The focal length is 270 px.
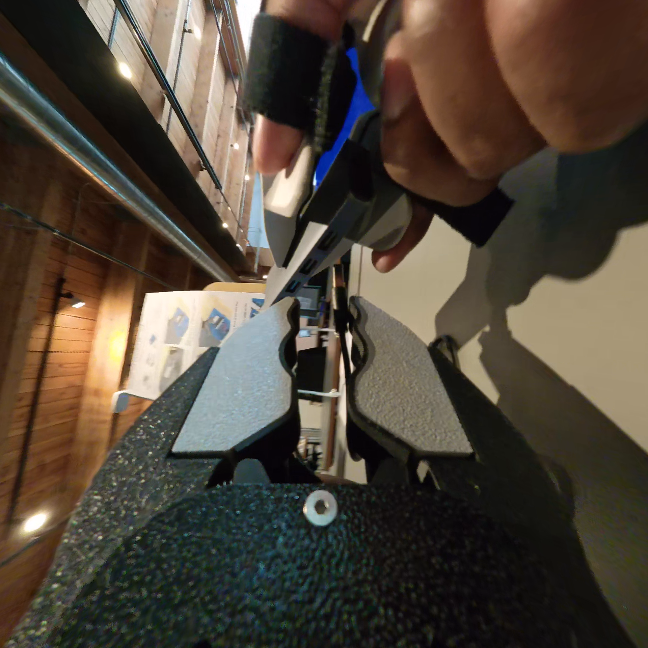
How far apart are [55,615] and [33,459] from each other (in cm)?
405.1

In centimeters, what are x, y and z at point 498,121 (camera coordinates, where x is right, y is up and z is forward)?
(3.7, 4.3, 5.8)

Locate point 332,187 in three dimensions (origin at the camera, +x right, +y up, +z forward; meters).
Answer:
(0.003, 0.054, 0.106)

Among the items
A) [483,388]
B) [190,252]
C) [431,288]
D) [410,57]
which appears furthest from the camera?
[190,252]

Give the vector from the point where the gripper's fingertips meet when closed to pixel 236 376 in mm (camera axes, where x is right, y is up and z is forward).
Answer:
(-27, -26, -61)

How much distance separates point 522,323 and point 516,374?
22 mm

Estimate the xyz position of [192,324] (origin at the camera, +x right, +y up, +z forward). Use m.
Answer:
(-0.326, -0.001, 0.673)

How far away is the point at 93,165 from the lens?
6.949 feet

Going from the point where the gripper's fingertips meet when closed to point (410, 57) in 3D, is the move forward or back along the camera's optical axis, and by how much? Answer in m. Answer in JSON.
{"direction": "back", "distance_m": 0.087}

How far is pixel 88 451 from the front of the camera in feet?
10.217

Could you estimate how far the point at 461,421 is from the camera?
0.071 meters

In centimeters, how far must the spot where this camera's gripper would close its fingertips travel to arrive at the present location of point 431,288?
10.2

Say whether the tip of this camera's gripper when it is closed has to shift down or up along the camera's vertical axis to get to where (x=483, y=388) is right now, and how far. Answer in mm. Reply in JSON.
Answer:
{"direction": "down", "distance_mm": 41}

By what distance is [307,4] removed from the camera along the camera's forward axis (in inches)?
2.81

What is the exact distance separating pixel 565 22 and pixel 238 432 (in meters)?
0.093

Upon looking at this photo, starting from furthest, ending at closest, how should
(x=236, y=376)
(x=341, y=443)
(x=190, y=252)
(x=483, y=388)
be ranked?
(x=190, y=252)
(x=341, y=443)
(x=483, y=388)
(x=236, y=376)

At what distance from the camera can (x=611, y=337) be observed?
0.079 metres

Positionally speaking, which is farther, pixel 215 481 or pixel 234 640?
pixel 215 481

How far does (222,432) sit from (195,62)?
23.862 feet

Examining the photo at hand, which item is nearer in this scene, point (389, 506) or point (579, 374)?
point (389, 506)

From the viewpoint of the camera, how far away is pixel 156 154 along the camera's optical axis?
2682 millimetres

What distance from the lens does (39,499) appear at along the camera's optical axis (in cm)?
277.5

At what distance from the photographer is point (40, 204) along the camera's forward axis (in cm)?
217.4

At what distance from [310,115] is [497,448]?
10.8 cm

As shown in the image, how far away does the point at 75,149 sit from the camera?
1961 millimetres

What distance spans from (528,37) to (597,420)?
0.317 feet

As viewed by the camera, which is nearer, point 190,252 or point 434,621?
point 434,621
